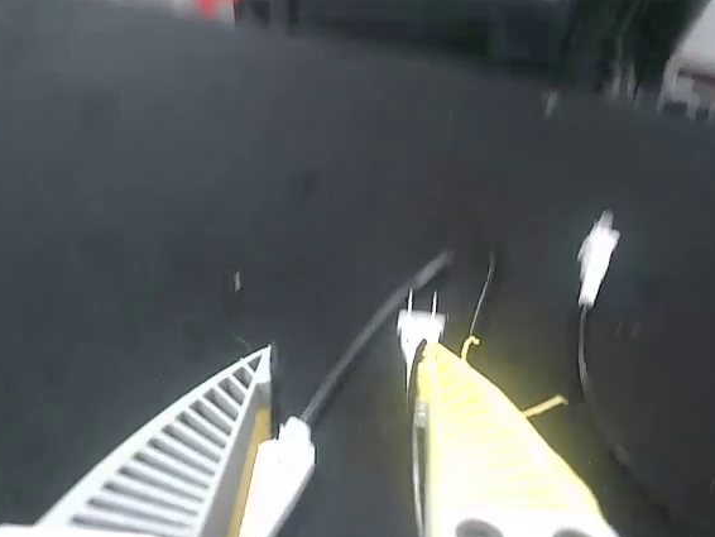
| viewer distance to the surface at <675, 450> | 11 inches |
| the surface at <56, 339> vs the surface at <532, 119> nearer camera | the surface at <56, 339> |
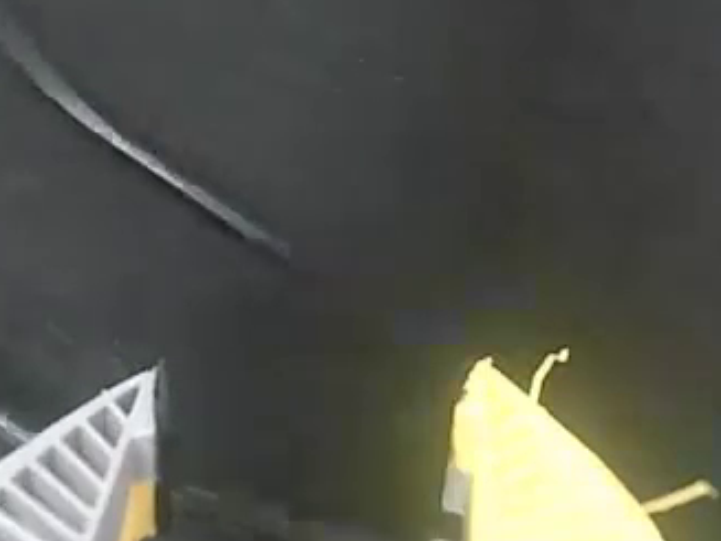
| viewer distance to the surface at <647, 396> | 7 inches |
